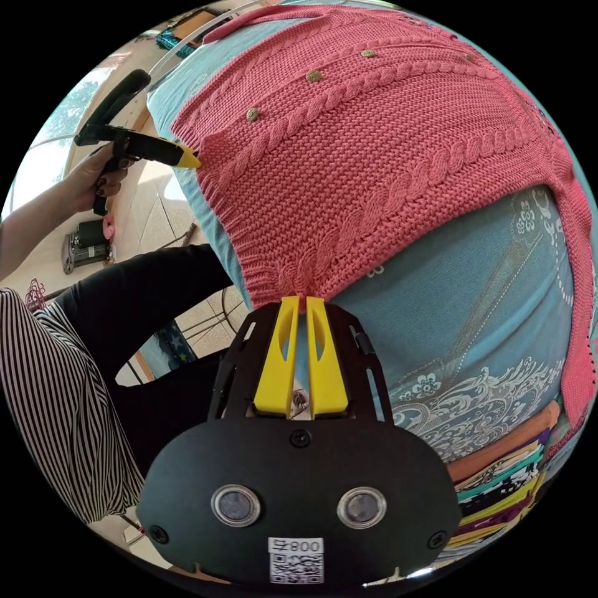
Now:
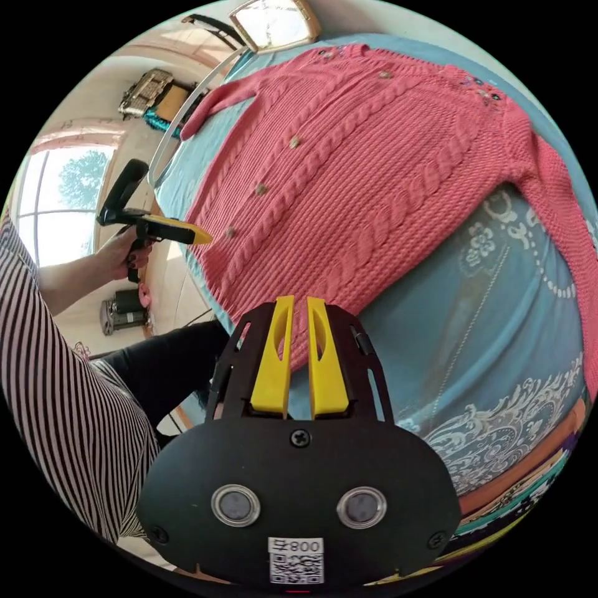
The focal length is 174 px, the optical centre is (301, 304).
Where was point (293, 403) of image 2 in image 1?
hidden
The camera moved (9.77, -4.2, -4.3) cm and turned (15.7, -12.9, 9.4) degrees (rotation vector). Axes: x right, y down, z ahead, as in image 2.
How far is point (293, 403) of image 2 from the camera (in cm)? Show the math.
In image 1: hidden, so can't triangulate
Depth: about 21.0 cm
